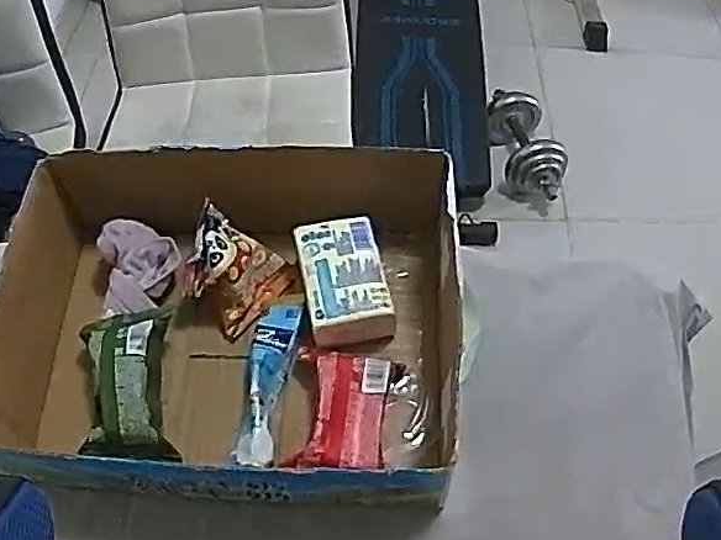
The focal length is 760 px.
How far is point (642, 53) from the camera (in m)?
1.926
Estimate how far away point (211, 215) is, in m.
0.606
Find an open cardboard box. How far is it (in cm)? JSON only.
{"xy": [26, 292], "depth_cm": 57.1}
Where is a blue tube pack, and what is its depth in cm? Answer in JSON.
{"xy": [267, 385], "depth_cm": 57.8}
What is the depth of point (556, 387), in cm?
59.5
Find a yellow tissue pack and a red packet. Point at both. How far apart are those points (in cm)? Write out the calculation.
Yellow tissue pack: at (347, 280), depth ~ 58.9 cm
Red packet: at (350, 409), depth ~ 55.0 cm
Gap in the image plane ~ 9.4 cm
Depth gap = 58.9 - 55.0 = 3.9 cm
Total distance = sqrt(gap in the image plane**2 + depth gap**2) = sqrt(9.4**2 + 3.9**2) = 10.2 cm
